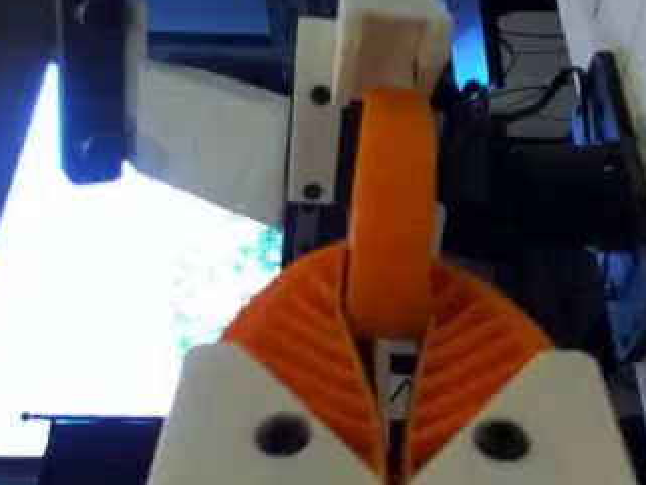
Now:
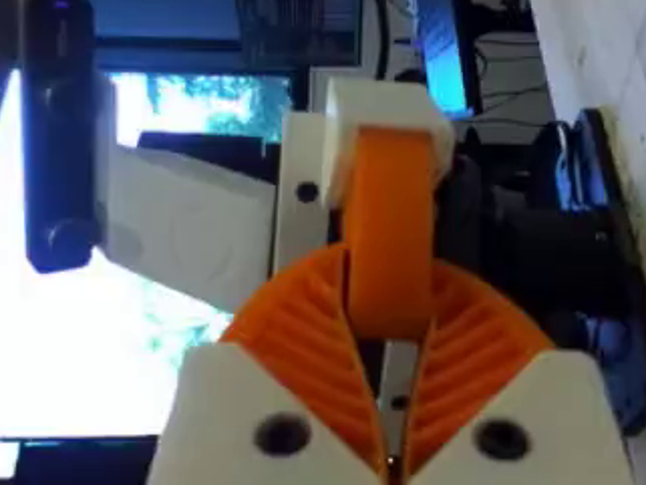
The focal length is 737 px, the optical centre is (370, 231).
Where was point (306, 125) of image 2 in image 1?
[318, 31]
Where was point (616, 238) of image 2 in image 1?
[625, 170]
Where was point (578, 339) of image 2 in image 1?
[588, 272]
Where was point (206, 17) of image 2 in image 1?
[237, 12]
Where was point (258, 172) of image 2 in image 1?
[275, 87]
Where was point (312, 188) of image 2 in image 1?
[325, 91]
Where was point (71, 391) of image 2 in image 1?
[101, 376]
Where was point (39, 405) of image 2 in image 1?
[69, 389]
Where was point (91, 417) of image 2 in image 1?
[120, 402]
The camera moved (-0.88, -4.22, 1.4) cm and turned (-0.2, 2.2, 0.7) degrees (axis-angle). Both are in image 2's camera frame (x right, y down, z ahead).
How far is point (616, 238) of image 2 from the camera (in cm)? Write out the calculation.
In image 1: (625, 170)
Lens distortion: small
Without the rotation = (625, 170) rotated by (0.2, -2.2, -0.7) degrees = (593, 165)
Parallax in y = 165 - 238 = -73 px
Pixels from centre = 165 - 231 = -66 px
Depth = (focal length * move down - pixels from centre * move ahead) / parallax = (737 * (-4.22) - (-66) * 1.4) / (-73) = (-3110.14 - (-92.4)) / (-73) = -3017.74 / (-73) = 41.3 cm
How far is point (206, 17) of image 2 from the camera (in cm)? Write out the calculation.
In image 1: (237, 12)
Lens distortion: small
Without the rotation = (237, 12) rotated by (0.2, -2.2, -0.7) degrees = (205, 9)
Parallax in y = 9 - 17 = -8 px, too small to triangulate
Estimated depth ≈ 370.3 cm
